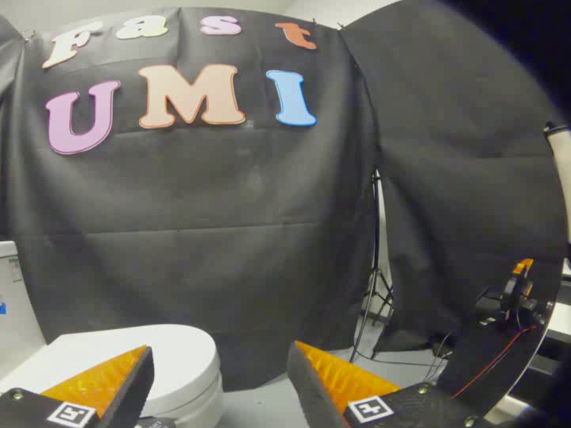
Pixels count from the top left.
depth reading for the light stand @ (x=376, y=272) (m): 1.041
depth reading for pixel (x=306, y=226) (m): 0.883
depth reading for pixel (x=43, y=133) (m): 0.627
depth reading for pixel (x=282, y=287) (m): 0.845
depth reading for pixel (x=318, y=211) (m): 0.898
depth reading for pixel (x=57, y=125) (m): 0.651
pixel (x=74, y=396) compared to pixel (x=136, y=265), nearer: pixel (x=74, y=396)
